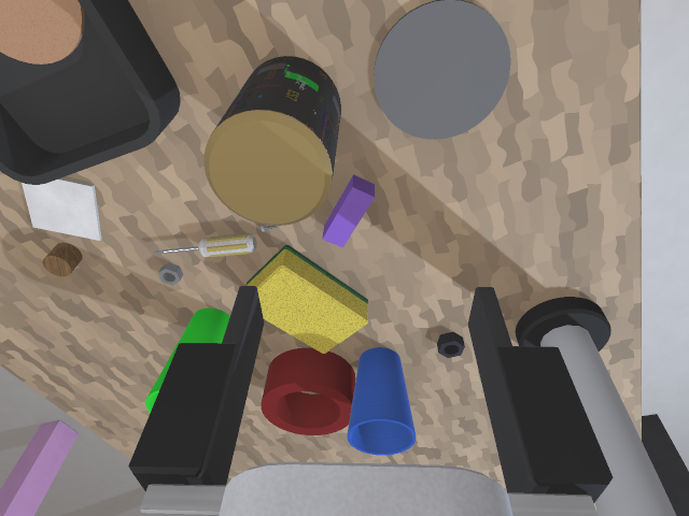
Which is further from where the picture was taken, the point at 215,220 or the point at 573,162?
the point at 215,220

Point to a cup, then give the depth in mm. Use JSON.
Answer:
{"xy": [380, 404], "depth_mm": 447}

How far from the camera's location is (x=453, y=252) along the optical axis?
0.423 metres

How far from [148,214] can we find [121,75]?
0.412ft

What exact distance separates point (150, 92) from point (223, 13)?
2.88 inches

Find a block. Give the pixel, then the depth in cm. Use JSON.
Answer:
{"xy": [349, 211], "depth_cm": 37.4}

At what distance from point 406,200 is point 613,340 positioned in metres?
0.295

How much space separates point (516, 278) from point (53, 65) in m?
0.429

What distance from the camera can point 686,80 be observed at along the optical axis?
3.624 ft

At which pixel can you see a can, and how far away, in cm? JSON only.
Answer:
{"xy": [277, 143], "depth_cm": 24.3}

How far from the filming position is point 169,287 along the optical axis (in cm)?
46.9

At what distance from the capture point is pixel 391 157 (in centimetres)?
36.4

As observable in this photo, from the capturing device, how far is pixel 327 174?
10.05 inches

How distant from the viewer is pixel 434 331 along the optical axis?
49.3cm

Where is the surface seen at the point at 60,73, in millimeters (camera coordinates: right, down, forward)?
(-209, -136, 331)

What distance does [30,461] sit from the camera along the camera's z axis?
2.098 metres

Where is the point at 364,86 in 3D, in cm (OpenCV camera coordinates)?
(1.5, -12.6, 33.0)

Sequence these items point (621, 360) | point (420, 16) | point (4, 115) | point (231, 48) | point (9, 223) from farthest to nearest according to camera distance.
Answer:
point (621, 360) > point (9, 223) > point (4, 115) > point (231, 48) > point (420, 16)

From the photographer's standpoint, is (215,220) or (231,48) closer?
(231,48)

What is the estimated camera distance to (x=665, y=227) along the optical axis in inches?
54.20

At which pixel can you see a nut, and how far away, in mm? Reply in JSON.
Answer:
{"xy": [168, 276], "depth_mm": 453}

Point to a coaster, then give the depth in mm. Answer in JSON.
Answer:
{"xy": [441, 69], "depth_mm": 316}

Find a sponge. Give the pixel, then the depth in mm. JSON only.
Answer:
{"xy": [308, 300], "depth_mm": 425}
